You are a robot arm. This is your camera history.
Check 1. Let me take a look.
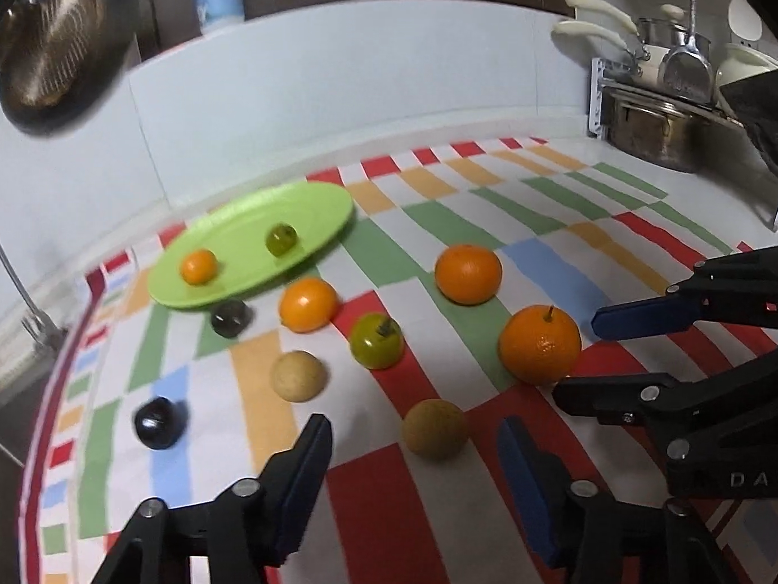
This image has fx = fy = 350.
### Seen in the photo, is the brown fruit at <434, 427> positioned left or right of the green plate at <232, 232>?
Right.

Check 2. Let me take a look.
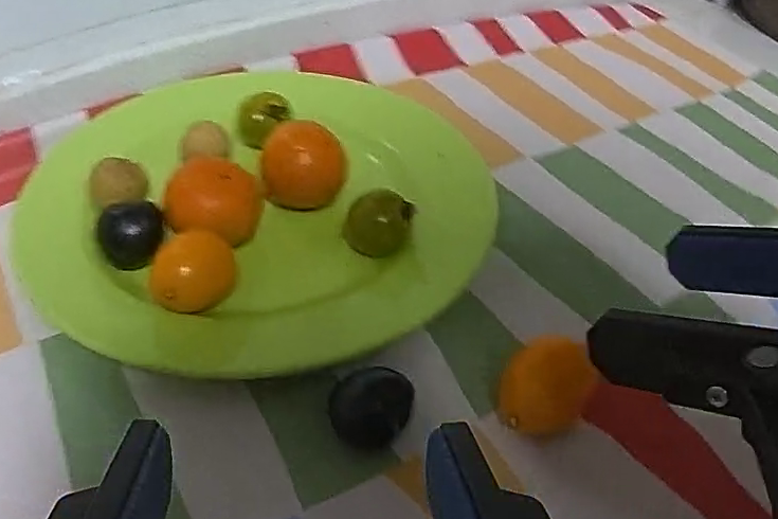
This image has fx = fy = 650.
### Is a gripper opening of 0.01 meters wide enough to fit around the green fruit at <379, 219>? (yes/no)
No.

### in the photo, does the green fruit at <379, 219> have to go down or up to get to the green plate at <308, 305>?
Down.

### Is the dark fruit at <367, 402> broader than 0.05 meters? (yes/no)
No.

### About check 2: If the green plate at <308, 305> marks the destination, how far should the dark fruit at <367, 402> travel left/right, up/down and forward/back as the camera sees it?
0.018 meters left, then 0.028 meters up, then 0.052 meters forward.

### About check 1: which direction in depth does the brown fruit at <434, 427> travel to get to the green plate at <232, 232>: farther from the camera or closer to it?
Farther.

